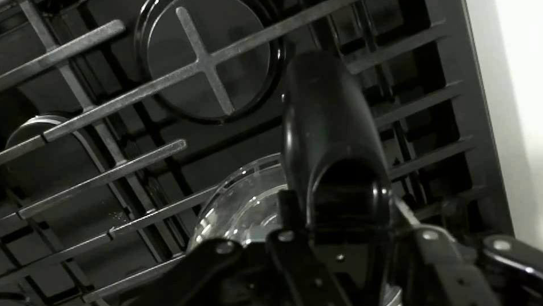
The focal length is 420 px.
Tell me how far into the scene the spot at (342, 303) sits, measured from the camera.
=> The camera is 90 mm from the spot at (342, 303).
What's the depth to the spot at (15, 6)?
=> Close to 313 mm.
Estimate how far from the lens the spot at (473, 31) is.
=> Roughly 375 mm.
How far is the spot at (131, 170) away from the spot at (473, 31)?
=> Best guess: 318 mm.
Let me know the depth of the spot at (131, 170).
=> The spot at (131, 170) sits about 349 mm away.
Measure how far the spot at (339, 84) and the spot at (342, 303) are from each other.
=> Straight line: 110 mm.
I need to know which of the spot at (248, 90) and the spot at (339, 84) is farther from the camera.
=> The spot at (248, 90) is the farther one.
